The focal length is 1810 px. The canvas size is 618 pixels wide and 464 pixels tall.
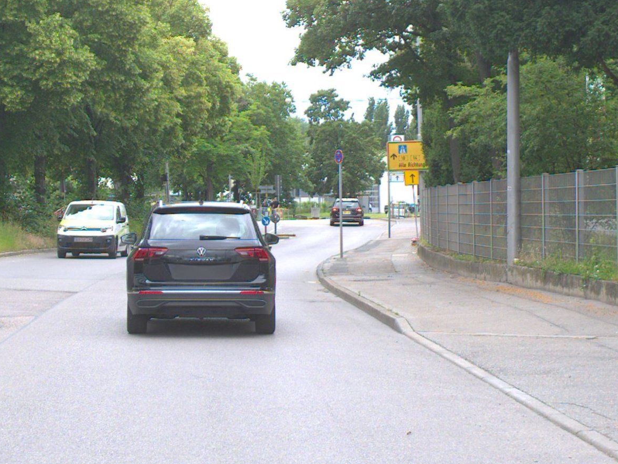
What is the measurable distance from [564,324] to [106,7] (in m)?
42.5

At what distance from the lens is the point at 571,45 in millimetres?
27740

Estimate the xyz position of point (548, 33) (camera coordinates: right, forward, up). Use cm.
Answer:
(368, 2801, 303)

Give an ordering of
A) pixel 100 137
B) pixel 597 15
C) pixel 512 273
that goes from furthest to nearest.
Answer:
1. pixel 100 137
2. pixel 512 273
3. pixel 597 15

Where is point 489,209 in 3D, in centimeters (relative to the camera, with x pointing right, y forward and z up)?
(354, 3586, 44)

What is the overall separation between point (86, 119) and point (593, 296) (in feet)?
163

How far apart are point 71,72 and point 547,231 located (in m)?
32.3

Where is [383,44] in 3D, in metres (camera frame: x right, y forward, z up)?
(1.99, 48.48, 4.97)

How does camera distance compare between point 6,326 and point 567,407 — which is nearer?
point 567,407

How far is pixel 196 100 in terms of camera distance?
77.7m

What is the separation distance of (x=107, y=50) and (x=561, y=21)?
37537mm

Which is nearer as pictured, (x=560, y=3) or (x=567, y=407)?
(x=567, y=407)

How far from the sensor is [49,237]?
60.8 metres

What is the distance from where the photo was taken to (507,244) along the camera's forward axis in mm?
33615

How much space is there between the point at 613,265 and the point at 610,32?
4.36m

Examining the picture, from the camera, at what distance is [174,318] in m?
20.9

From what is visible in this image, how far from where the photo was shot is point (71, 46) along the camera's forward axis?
194ft

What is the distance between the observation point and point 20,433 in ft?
40.4

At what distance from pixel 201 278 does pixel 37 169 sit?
2262 inches

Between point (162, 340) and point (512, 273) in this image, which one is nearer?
point (162, 340)

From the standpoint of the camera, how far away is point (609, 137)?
1325 inches

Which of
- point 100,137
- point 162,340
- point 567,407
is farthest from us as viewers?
point 100,137

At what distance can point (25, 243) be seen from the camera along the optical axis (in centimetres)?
5650
